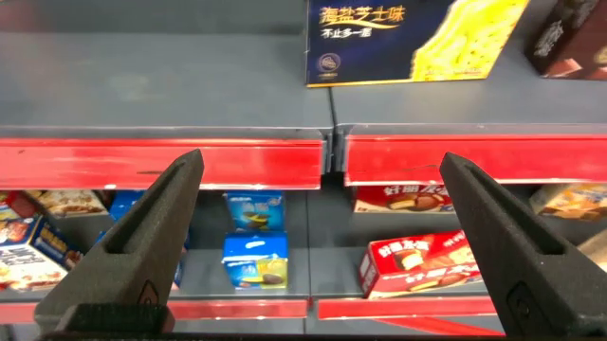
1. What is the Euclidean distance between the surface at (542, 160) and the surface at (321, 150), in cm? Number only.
16.5
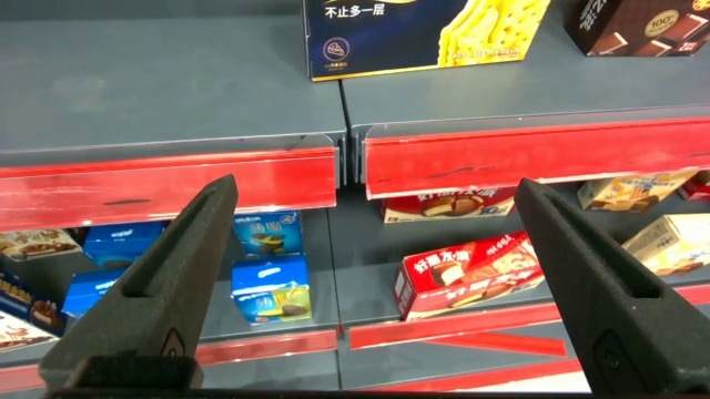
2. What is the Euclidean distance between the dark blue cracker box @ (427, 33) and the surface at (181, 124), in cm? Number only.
16.1
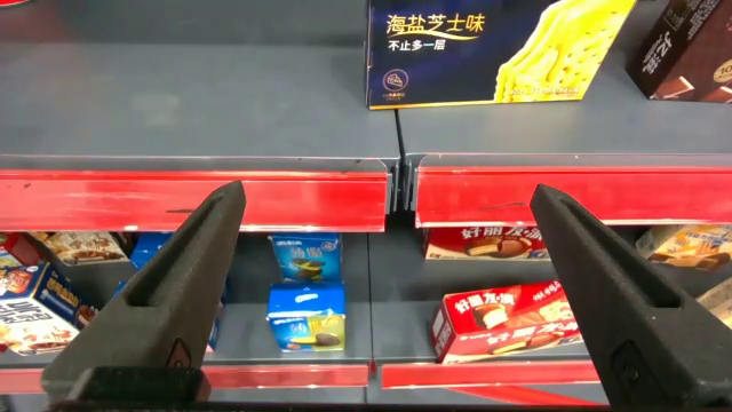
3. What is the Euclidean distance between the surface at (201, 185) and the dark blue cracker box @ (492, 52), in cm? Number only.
19.6
